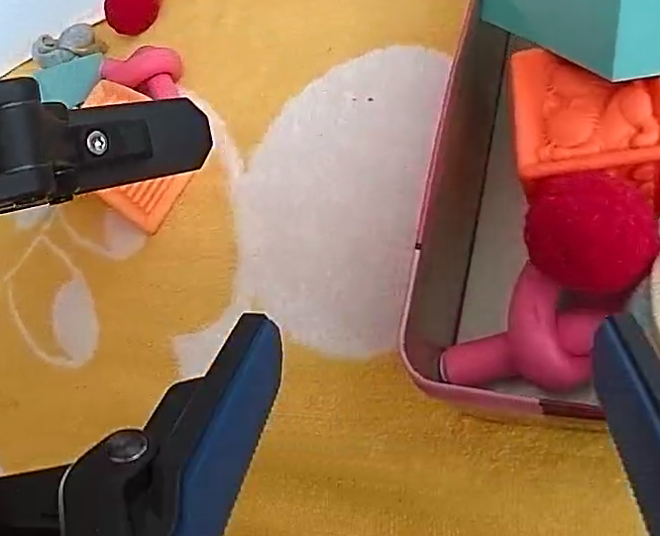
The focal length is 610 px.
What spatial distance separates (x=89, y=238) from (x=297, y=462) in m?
0.192

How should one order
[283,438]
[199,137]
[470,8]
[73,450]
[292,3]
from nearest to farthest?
[199,137], [470,8], [283,438], [73,450], [292,3]

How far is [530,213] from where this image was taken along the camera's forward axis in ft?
0.562

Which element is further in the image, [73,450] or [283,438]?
[73,450]

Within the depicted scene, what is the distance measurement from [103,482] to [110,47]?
421mm

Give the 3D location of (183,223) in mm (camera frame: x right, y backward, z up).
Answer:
(-77, -313, 21)

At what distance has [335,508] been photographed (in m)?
0.220

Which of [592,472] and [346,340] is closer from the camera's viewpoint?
[592,472]

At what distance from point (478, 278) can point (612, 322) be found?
12.3cm

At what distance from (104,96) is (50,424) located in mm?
181

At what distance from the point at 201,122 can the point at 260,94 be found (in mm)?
181

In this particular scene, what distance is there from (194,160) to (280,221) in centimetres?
13.2

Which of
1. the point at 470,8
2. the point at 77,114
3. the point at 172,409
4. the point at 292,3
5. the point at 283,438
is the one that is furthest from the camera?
the point at 292,3

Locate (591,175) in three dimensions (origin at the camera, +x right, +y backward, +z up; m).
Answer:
(0.078, -0.168, 0.026)

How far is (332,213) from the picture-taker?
0.274 metres

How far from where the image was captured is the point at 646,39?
15.5 centimetres

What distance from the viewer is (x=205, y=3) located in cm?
38.9

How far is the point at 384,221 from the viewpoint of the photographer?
0.260 m

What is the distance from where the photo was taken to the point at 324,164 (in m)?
0.287

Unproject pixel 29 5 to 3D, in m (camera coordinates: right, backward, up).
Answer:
(-0.340, -0.561, 0.264)

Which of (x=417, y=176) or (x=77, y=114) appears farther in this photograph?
(x=417, y=176)

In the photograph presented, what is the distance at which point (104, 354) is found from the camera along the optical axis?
303mm

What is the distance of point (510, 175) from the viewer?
0.238 meters
